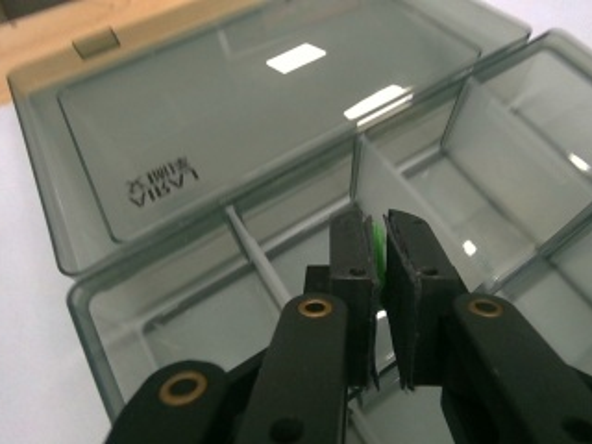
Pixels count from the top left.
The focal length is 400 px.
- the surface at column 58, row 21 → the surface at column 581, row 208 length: 31 cm
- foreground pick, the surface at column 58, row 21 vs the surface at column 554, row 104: the surface at column 554, row 104
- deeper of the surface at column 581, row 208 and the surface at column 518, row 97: the surface at column 518, row 97
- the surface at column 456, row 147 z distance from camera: 16 cm
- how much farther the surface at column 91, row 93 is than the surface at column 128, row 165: 3 cm
